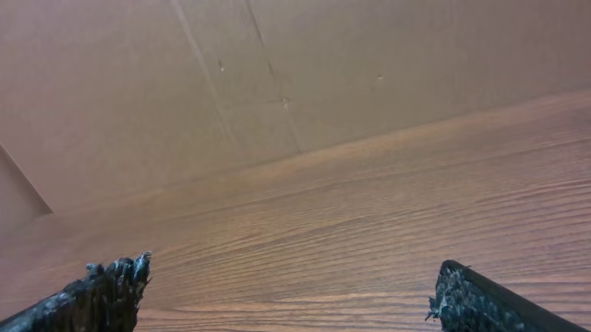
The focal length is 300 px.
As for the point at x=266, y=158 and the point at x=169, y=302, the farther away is the point at x=266, y=158.
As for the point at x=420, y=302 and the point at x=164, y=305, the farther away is the point at x=164, y=305.
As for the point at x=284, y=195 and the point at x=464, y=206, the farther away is the point at x=284, y=195.
